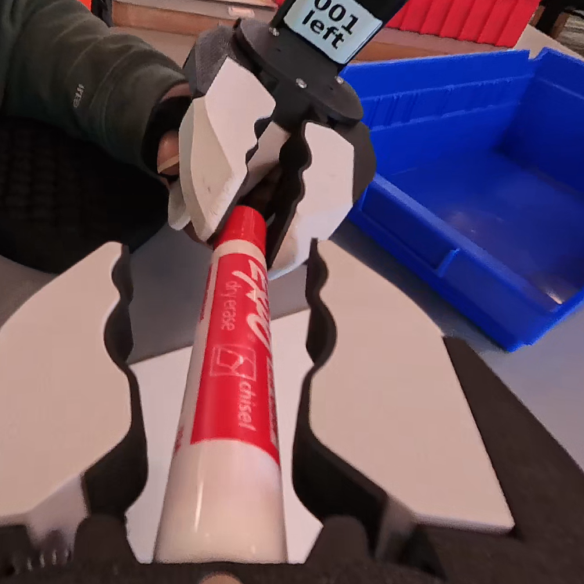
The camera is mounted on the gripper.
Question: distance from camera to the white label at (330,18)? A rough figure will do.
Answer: 225 mm

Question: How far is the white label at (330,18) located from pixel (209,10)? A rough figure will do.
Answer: 514 mm

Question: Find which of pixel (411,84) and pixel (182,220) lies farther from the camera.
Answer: pixel (411,84)

